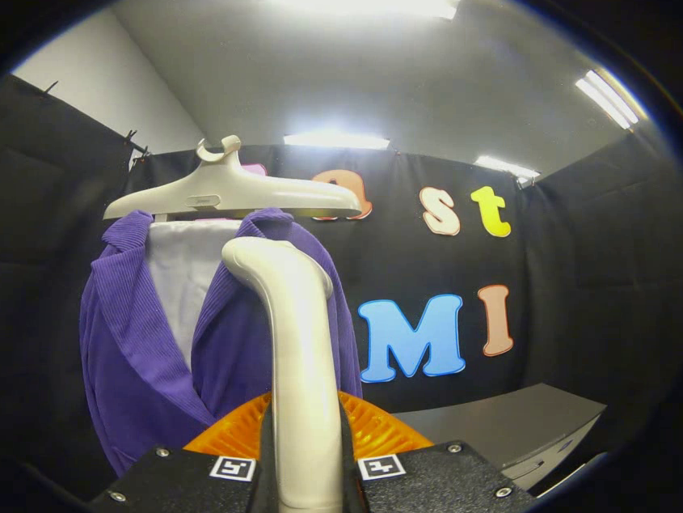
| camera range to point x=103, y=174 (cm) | 72 |
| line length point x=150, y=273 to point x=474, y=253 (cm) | 102 |
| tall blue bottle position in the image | Not visible |
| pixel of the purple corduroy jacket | x=136, y=356 |
